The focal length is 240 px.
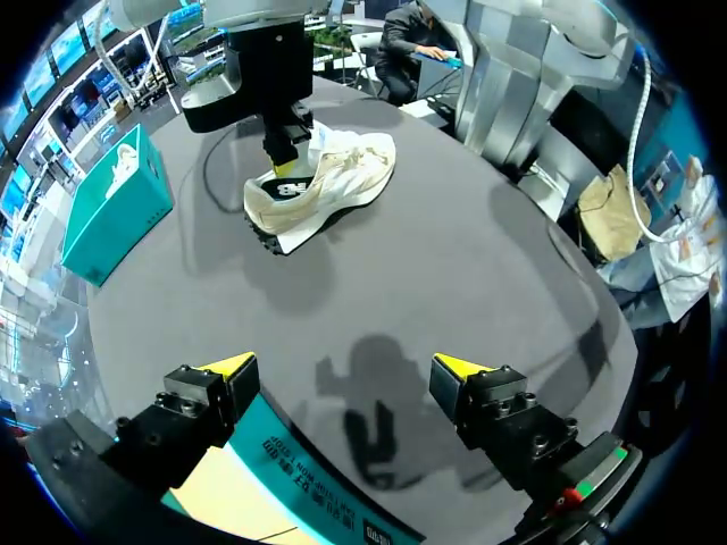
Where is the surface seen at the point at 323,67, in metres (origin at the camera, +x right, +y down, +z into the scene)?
(-0.426, -2.653, 2.261)

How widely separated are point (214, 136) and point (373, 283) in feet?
1.963

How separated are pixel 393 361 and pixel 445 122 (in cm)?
102.8

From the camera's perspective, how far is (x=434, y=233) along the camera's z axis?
37.0cm

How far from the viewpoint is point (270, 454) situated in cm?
17.0

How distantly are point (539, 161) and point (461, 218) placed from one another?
0.877 m

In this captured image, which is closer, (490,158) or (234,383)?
(234,383)

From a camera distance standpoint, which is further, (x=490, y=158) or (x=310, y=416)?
(x=490, y=158)

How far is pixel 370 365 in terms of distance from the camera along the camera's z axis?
0.293m

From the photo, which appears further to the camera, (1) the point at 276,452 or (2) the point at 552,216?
(2) the point at 552,216

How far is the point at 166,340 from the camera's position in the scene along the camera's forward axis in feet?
0.971

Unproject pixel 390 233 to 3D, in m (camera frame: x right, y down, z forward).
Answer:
(0.053, -0.060, 0.370)

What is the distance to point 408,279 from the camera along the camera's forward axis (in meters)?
0.339

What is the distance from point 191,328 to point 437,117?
115.6 centimetres

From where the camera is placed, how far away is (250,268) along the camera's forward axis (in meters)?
0.348

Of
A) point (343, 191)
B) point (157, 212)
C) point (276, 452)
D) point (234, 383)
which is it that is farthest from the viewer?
point (157, 212)

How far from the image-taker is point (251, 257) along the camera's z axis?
0.355 meters

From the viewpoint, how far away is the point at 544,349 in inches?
11.31

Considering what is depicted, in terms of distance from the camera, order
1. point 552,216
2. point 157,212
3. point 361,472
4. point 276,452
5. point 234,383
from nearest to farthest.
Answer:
point 234,383
point 276,452
point 361,472
point 157,212
point 552,216

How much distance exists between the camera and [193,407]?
5.3 cm

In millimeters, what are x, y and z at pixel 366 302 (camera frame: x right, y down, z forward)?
(14, 42, 326)

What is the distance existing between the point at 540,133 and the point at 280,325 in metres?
0.941

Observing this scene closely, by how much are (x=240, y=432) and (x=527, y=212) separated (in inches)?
22.66
